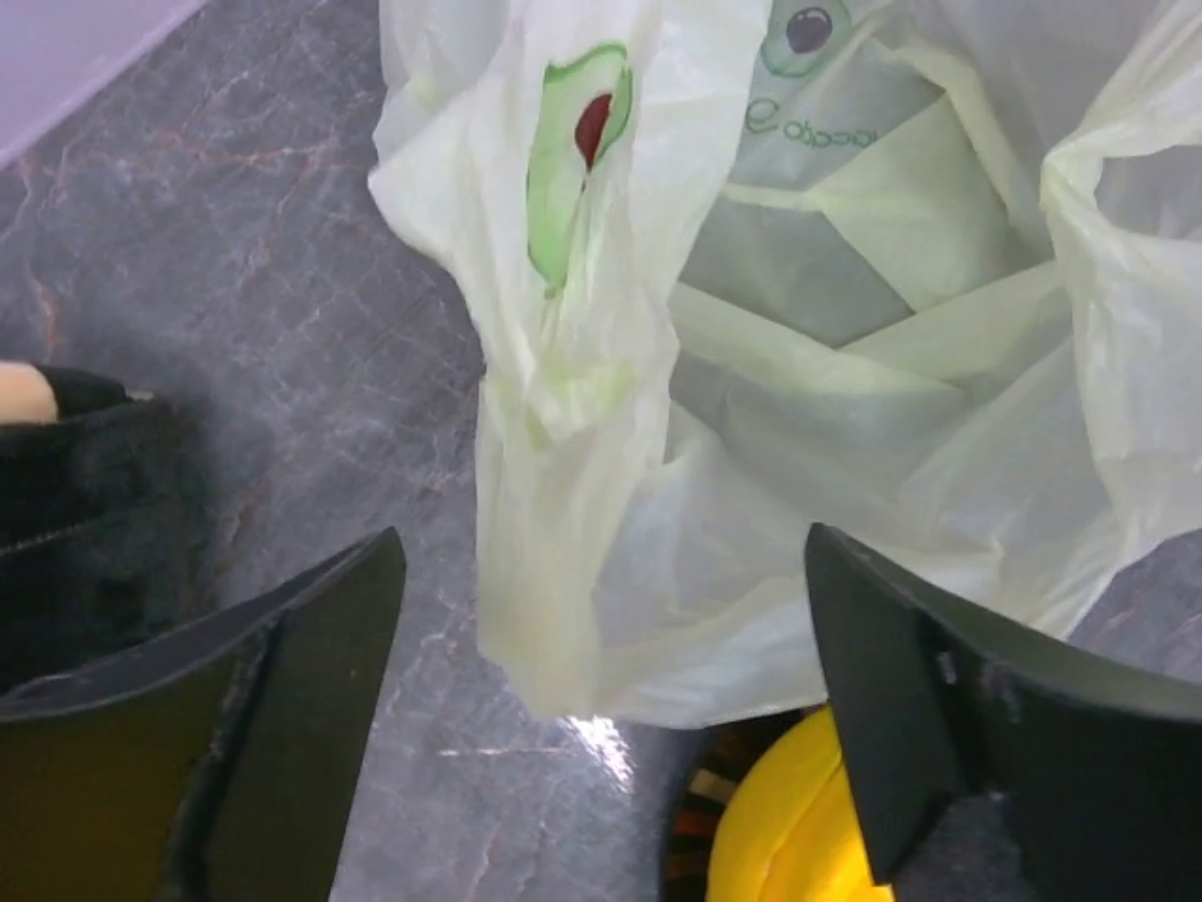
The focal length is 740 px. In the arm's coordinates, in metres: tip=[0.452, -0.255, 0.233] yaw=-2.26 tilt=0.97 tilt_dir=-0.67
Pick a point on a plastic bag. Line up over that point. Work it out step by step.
Plastic bag: at (778, 295)
Spot straight below the gripper: (623, 529)
Gap right in the picture ≈ 0.078 m
Gap up in the picture ≈ 0.113 m
Picture right, in the arm's axes = (cos(yaw), sin(yaw)) = (cos(-2.26), sin(-2.26)) = (-0.636, -0.772)
Picture up, in the arm's axes = (-sin(yaw), cos(yaw)) = (0.772, -0.636)
Move = gap right × picture right + gap up × picture up = 0.078 × (-0.636, -0.772) + 0.113 × (0.772, -0.636) = (0.038, -0.132) m
Target = tip + move = (0.452, -0.255) + (0.038, -0.132) = (0.490, -0.387) m
Distance to move = √(0.038² + (-0.132)²) = 0.137 m
Lined up before moving (within 0.02 m)? 0.137 ≥ 0.02, so no
